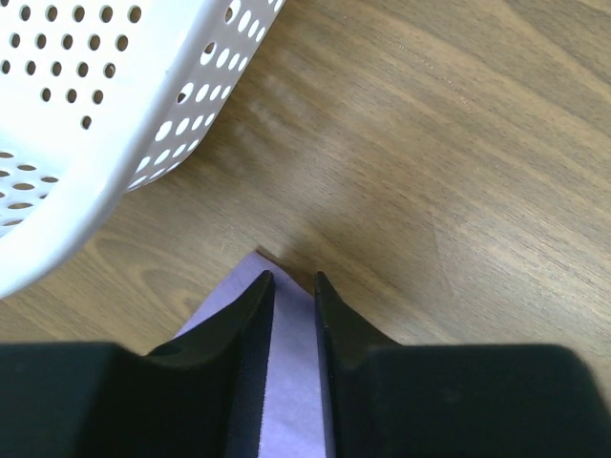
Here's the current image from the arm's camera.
Prompt: quick q: the surface at (244, 213) under 3.1 inches from the cam? Write 1 for yes and 0 for no.
Response: 0

Prompt: How far into the scene is the surface at (42, 301), counting from the camera?
Response: 7.2 inches.

Prompt: How far is the surface at (217, 228) from where the picture was taken?
Response: 6.3 inches.

Prompt: How far from the camera would you say the surface at (282, 147) is?
Response: 5.8 inches.

Prompt: From the camera, how far is the surface at (8, 255)?
Response: 2.9 inches.

Prompt: How far is the surface at (529, 134) from where the picture was taken?
Response: 5.2 inches.

